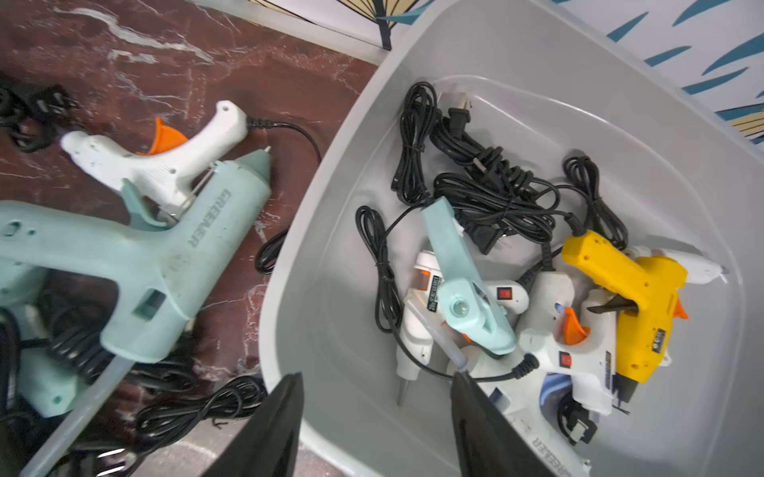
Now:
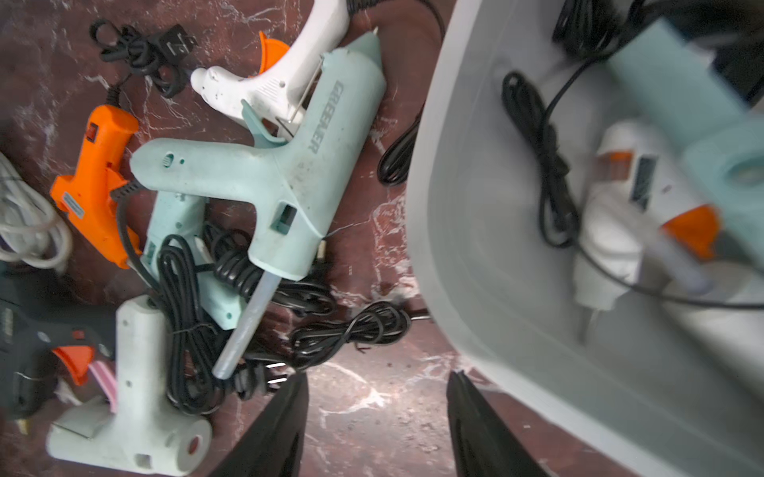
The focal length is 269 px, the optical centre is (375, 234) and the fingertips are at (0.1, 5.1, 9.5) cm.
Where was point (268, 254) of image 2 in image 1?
[125, 339]
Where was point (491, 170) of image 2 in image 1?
[346, 268]
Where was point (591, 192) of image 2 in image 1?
[407, 293]
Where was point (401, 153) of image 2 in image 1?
[277, 248]
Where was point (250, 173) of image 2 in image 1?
[119, 255]
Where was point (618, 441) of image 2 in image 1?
out of view
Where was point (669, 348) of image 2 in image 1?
[449, 406]
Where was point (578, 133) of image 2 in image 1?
[405, 250]
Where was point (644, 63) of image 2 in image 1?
[433, 222]
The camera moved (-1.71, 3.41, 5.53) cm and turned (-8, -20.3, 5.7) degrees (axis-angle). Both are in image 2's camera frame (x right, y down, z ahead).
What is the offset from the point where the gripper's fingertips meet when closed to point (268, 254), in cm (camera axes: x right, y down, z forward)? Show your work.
Match in image 1: (125, 339)
Lens distortion: small, but non-square pixels can throw off triangulation
Depth by eye ≈ 16.0 cm
Right of the camera = (x − centre x) × depth / focal length = (268 − 375) × 16.0 / 269 = -6.4 cm
Down from the camera = (y − centre y) × depth / focal length = (254 − 234) × 16.0 / 269 = 1.2 cm
Offset = (right, down, depth) − fingertips = (-6.4, 1.2, 16.0) − (0.1, 5.1, 9.5) = (-6.5, -3.9, 6.5) cm
Between the fingers? no
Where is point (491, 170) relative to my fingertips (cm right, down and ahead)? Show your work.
Match in image 1: (346, 268)
Lens distortion: small, but non-square pixels can throw off triangulation
Depth by eye ≈ 18.0 cm
Right of the camera ≈ 7.8 cm
Down from the camera ≈ -4.0 cm
Offset = (right, down, depth) − fingertips = (7.8, -4.0, 18.0) − (0.1, 5.1, 9.5) = (7.7, -9.1, 8.5) cm
Between the fingers? no
